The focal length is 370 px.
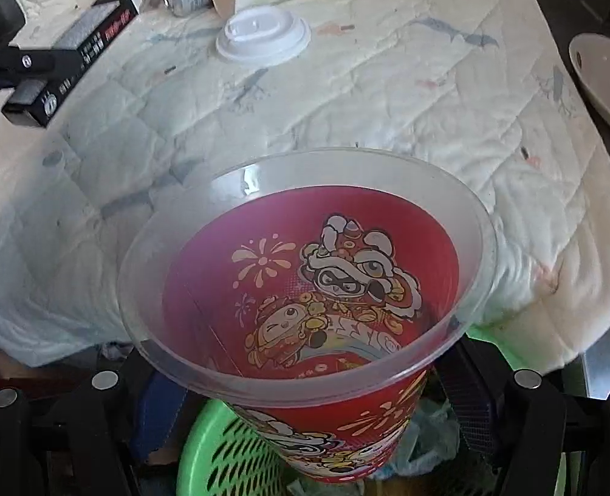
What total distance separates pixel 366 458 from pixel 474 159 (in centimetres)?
21.2

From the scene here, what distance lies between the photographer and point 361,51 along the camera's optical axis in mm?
304

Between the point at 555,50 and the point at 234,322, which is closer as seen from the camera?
the point at 234,322

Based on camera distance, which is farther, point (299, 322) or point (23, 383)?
point (23, 383)

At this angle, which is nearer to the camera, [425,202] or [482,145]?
[425,202]

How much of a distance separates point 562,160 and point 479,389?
24.9cm

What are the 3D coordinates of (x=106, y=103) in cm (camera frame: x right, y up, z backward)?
(-19.5, 13.6, -30.8)

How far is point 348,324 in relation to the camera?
5.27 inches

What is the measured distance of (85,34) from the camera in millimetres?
177

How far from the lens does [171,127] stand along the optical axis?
283mm

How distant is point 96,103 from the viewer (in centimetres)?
31.0

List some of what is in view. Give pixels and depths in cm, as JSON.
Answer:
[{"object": "red plastic cup", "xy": [315, 301], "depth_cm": 13.4}, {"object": "white lid", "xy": [263, 34], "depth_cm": 30.3}]

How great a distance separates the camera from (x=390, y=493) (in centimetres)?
29.5

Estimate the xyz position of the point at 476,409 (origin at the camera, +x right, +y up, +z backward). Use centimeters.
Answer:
(4.1, -4.0, -7.8)

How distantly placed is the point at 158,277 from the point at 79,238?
192 mm

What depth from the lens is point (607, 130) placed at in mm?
261

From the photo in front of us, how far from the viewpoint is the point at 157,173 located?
0.869 feet

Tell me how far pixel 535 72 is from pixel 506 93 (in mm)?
51
